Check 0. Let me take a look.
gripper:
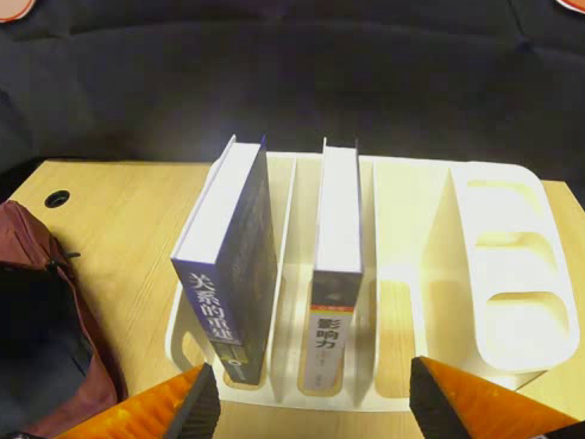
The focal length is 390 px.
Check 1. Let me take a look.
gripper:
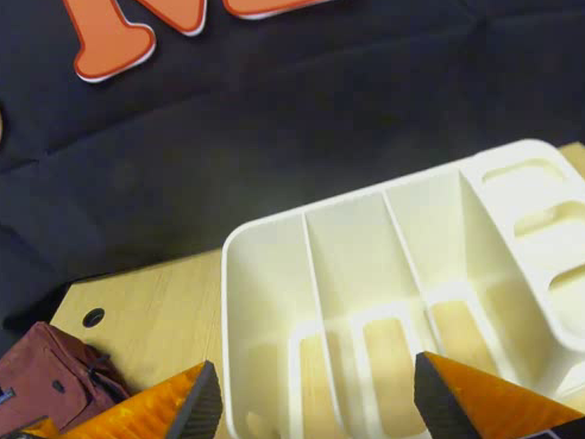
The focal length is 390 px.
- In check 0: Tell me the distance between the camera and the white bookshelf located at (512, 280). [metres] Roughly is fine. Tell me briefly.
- Roughly 0.28 m from the viewpoint.
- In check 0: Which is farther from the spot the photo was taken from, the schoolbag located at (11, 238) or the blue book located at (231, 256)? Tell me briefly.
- the schoolbag
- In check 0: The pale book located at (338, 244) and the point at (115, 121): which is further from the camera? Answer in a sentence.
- The point at (115, 121) is further.
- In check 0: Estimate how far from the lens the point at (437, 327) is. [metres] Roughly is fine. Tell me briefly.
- Maybe 0.38 m.
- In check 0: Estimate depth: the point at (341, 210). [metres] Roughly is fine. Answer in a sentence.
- I'd estimate 0.26 m.
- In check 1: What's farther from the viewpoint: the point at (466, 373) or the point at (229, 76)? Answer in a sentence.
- The point at (229, 76), it's more distant.
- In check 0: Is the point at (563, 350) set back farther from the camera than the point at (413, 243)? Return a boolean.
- false
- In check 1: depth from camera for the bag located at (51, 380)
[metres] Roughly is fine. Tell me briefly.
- Maybe 0.38 m.
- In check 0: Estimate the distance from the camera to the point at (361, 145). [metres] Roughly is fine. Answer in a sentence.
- It's 0.57 m away.
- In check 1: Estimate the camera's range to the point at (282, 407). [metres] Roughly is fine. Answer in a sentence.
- It's roughly 0.35 m from the lens.
